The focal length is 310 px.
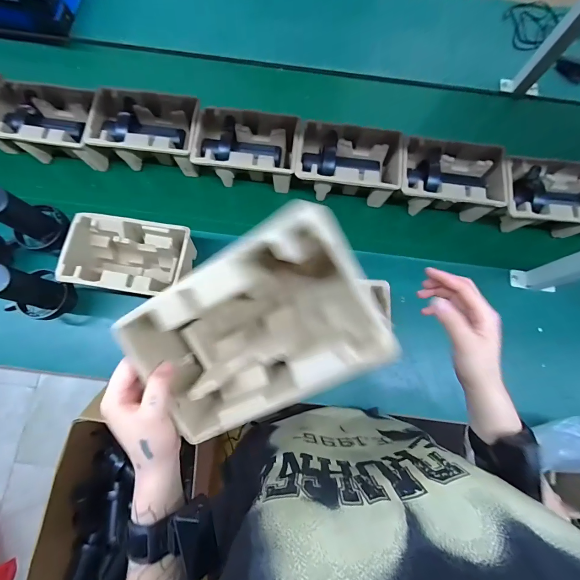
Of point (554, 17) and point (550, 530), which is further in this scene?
point (554, 17)

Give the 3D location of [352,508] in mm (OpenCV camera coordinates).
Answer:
(49, 170, 240)

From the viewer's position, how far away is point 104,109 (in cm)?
67.4

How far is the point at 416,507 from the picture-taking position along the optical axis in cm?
23.6

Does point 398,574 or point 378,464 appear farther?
point 378,464

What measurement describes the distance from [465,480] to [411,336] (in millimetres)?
543

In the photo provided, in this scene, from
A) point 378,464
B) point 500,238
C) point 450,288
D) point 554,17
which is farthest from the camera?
point 554,17

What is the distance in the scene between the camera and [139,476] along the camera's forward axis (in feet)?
0.979

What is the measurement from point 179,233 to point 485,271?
0.717 metres

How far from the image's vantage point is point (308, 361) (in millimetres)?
276

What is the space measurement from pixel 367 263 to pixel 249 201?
33.8 cm

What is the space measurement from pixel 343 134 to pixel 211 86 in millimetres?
1100

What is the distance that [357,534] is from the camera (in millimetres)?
217

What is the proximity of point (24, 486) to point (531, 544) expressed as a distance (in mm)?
1803

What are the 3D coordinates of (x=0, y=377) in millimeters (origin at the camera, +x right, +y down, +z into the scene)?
(-1231, 371, 1315)

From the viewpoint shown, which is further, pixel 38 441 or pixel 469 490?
pixel 38 441

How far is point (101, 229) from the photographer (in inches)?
23.65

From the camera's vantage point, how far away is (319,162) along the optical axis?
0.663 meters

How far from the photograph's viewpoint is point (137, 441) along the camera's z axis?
287mm

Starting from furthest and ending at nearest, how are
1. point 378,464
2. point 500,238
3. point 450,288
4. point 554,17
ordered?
point 554,17 → point 500,238 → point 450,288 → point 378,464

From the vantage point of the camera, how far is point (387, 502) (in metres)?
0.242

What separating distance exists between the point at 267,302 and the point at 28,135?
0.681 meters

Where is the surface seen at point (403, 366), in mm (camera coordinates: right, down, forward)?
(232, 157, 633)
